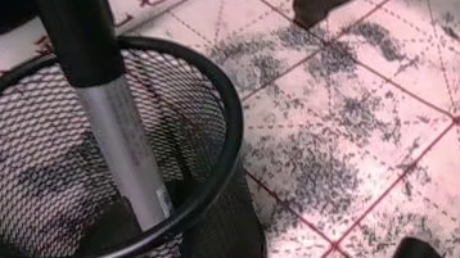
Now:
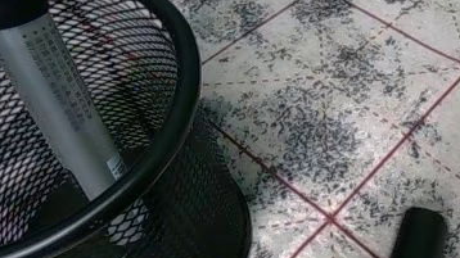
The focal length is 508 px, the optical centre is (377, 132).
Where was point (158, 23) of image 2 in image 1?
[209, 84]
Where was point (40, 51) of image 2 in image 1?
[117, 104]
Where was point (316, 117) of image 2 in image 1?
[324, 158]
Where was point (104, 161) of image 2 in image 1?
[154, 190]
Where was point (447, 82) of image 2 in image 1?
[437, 131]
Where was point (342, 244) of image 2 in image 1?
out of view
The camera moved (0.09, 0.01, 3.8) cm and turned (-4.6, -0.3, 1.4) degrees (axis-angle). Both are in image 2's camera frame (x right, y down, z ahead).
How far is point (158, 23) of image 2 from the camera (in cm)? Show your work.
Same point in image 1: (209, 84)
Lens distortion: small
Corrected for the turn = (209, 84) rotated by (4.6, 0.3, -1.4) degrees = (209, 47)
Shift in x = 209 − 158 = 51 px
Pixels from centre = 209 − 377 = -168 px
Depth = (focal length × move right − pixels from centre × move ahead) / shift = (508 × 0.09 − (-168) × 3.8) / 51 = (45.72 − (-638.4)) / 51 = 684.12 / 51 = 13.4 cm
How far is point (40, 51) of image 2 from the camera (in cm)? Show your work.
Same point in image 1: (117, 104)
Lens distortion: small
Corrected for the turn = (117, 104) rotated by (4.6, 0.3, -1.4) degrees = (117, 69)
Shift in x = 117 − 40 = 77 px
Pixels from centre = 117 − 377 = -260 px
Depth = (focal length × move right − pixels from centre × move ahead) / shift = (508 × 0.09 − (-260) × 3.8) / 77 = (45.72 − (-988)) / 77 = 1033.72 / 77 = 13.4 cm
